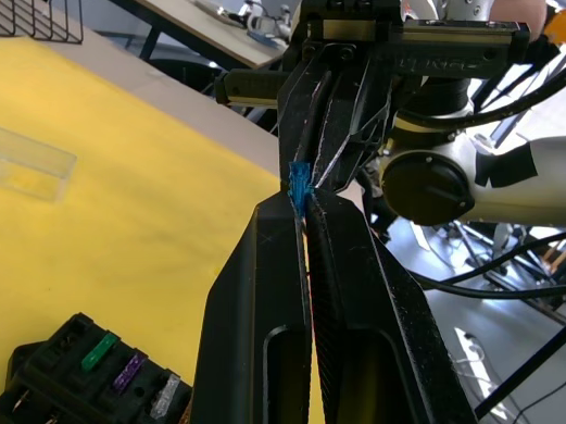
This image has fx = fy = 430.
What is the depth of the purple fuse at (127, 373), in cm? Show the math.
Actual size ≈ 1.9 cm
Opposite edges: (115, 390), (142, 354)
Size in pixels = sqrt((142 - 115)^2 + (390 - 354)^2) = 45 px
Depth = focal length * actual size / size in pixels = 430 * 1.9 / 45 = 18.2 cm
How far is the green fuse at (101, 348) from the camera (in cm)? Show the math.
Actual size ≈ 2.0 cm
Opposite edges: (82, 369), (114, 335)
Size in pixels = sqrt((114 - 82)^2 + (369 - 335)^2) = 47 px
Depth = focal length * actual size / size in pixels = 430 * 2.0 / 47 = 18.3 cm
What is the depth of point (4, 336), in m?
0.203
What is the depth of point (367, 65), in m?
0.151
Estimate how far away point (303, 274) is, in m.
0.067
